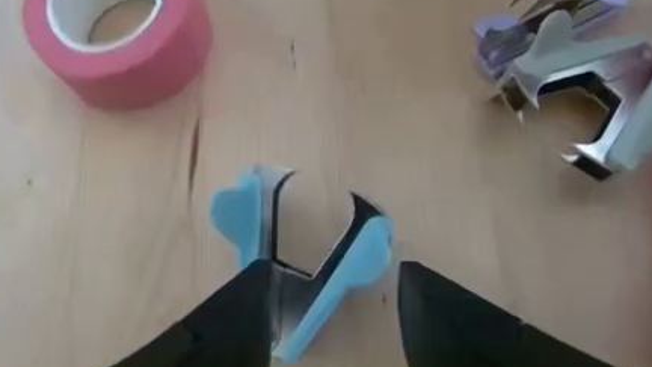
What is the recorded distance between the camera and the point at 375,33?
7.15 inches

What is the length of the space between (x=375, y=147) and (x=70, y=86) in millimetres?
111

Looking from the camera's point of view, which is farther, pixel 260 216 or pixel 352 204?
pixel 352 204

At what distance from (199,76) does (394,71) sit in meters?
0.071

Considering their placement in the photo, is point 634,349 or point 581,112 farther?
point 581,112

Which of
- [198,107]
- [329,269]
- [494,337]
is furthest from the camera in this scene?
[198,107]

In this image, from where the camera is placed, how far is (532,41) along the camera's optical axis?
0.150 metres

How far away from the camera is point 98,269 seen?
161mm

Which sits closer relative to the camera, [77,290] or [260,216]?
[260,216]

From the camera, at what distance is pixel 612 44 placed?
15.4 centimetres

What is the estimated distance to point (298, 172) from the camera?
0.167 metres

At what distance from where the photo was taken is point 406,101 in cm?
17.3

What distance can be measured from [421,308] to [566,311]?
0.081 meters

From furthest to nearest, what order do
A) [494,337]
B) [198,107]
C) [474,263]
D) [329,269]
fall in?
[198,107], [474,263], [329,269], [494,337]

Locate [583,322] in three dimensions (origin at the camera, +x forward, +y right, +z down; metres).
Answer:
(0.147, 0.076, 0.041)

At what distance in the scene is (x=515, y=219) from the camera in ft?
0.518

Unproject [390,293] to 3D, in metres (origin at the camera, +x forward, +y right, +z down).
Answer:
(0.153, 0.020, 0.034)

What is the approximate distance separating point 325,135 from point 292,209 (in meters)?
0.029

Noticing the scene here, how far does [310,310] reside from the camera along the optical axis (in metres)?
0.129

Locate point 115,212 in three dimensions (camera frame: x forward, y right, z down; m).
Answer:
(0.167, -0.074, 0.010)

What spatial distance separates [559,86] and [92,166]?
15.8 cm

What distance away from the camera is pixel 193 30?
170 mm

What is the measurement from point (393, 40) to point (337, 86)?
0.027 metres
